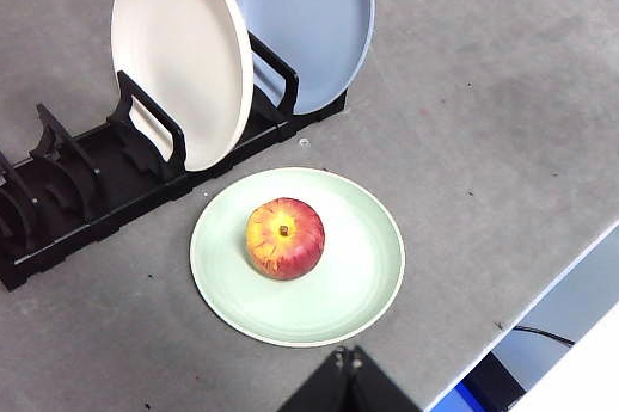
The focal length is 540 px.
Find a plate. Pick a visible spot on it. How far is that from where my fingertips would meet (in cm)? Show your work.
Where the fingertips would meet: at (352, 385), depth ≈ 12.3 cm
Plate: at (351, 278), depth ≈ 52.1 cm
Forward = object depth − fingertip depth = 52.1 − 12.3 = 39.8 cm
Right of the fingertips ≈ 0.3 cm
Down from the fingertips ≈ -0.7 cm
Total distance = √(forward² + right² + down²) = √(39.8² + 0.3² + (-0.7)²) = 39.8 cm
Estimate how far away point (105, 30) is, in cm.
67.4
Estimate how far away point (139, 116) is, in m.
0.579
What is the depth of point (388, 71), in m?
0.700
